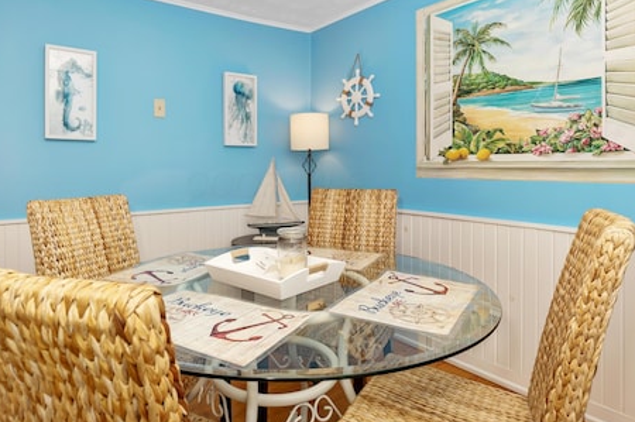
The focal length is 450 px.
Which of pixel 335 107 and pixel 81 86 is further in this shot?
pixel 335 107

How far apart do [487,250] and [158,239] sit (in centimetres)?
205

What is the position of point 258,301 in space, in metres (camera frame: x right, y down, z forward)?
(-0.18, 0.27, 1.35)

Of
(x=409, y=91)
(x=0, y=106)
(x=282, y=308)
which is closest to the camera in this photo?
(x=282, y=308)

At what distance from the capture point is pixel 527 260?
241 centimetres

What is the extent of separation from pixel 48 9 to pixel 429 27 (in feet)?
7.61

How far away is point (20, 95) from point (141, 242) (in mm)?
1143

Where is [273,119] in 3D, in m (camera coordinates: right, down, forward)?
(-0.37, -0.75, 3.56)

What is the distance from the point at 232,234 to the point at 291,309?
7.07ft

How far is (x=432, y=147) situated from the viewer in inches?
111

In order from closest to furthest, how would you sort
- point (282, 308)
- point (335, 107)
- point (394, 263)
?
point (282, 308) < point (394, 263) < point (335, 107)

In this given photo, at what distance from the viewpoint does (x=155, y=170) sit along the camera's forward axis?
2.96 meters

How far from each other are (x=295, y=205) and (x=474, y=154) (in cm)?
157

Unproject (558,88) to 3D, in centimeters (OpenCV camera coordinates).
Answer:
(115, -60, 223)

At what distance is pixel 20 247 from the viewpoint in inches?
96.7

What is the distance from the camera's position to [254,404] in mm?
1462

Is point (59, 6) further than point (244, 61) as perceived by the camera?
No

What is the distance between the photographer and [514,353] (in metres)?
2.53

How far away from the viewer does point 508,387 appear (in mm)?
2551

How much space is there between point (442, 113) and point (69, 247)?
217 cm

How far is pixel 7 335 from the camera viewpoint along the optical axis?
474mm

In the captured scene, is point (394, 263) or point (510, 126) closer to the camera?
point (394, 263)

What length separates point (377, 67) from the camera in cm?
313
